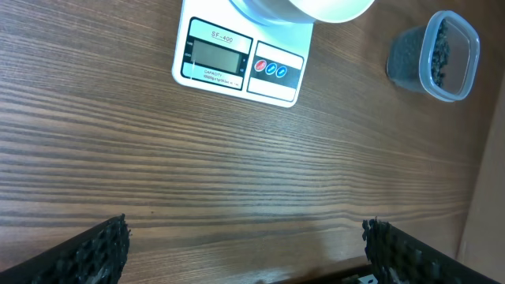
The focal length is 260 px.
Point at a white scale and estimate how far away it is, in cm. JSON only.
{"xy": [241, 56], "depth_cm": 26.4}
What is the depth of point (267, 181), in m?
0.334
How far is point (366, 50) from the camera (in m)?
0.393
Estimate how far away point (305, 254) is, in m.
0.397
